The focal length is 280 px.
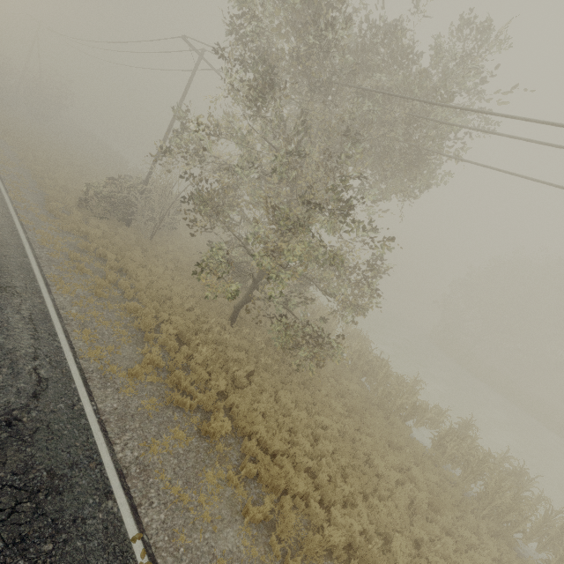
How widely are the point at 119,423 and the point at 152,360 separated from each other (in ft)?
8.06

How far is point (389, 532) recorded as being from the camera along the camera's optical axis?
8141 mm

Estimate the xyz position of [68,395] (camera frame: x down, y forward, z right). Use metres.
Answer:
(2.80, 6.97, -5.28)

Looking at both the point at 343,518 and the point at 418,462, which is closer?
the point at 343,518

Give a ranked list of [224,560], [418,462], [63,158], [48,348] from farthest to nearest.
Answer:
[63,158], [418,462], [48,348], [224,560]

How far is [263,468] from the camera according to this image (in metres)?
7.88

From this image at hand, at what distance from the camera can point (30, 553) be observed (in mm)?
4383

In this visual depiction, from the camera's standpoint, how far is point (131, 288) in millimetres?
13203

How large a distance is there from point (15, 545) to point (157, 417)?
11.6 ft

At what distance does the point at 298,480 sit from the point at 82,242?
14.1 metres

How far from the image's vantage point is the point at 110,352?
905 cm

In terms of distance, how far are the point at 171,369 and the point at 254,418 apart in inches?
128

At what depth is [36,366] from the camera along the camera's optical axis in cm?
721

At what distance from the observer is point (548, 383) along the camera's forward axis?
33688mm

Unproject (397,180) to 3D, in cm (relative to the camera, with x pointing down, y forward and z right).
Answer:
(-403, 1117, 456)

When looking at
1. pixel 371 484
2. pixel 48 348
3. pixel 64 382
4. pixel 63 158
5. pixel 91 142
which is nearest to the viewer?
pixel 64 382

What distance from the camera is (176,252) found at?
62.5 ft

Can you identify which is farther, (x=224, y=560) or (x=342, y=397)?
(x=342, y=397)

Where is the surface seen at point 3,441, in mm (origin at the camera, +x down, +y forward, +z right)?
(3100, 5465, -5388)

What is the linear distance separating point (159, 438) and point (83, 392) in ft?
7.45

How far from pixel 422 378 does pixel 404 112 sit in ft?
69.8

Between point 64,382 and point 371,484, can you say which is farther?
point 371,484
